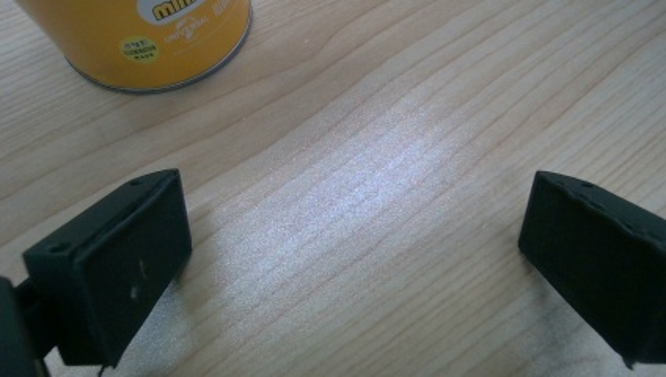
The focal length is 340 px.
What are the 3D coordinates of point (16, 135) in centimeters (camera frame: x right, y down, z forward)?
(-9.9, -1.6, 10.6)

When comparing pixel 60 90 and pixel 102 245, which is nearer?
pixel 102 245

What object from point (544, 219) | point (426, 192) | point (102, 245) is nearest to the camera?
point (102, 245)

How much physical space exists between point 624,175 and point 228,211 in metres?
0.12

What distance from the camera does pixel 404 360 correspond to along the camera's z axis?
0.277 feet

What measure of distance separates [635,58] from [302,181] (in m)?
0.13

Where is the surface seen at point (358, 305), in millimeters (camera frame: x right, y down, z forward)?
(7, 31, 89)

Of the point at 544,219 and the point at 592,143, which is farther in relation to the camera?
the point at 592,143

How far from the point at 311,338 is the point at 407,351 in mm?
24

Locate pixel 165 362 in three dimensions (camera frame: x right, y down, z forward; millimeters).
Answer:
(-41, 43, 83)

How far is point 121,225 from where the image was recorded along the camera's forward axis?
0.06 meters

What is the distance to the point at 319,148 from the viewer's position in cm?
10.7

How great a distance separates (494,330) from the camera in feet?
0.29

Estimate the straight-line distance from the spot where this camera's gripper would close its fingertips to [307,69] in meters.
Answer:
0.05

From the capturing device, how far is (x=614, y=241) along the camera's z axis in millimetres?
61

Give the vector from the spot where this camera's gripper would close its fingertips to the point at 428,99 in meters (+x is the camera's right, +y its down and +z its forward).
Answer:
(0.022, -0.036, 0.002)

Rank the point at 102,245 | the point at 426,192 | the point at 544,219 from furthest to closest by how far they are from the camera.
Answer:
the point at 426,192, the point at 544,219, the point at 102,245

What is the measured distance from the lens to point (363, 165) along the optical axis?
0.344ft

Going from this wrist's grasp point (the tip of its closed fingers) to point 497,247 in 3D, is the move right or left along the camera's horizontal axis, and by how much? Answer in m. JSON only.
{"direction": "right", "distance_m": 0.036}

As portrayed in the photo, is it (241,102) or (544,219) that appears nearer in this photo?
(544,219)

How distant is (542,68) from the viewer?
121 millimetres

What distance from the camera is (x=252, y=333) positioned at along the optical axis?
0.09 metres

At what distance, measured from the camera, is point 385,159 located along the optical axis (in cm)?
10.6

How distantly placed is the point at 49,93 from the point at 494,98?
15.0 cm

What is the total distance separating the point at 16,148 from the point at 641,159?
7.73 inches

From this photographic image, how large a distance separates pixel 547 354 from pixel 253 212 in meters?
0.09

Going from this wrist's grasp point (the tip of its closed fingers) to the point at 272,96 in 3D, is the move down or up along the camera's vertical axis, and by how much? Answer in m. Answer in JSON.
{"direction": "up", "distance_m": 0.037}
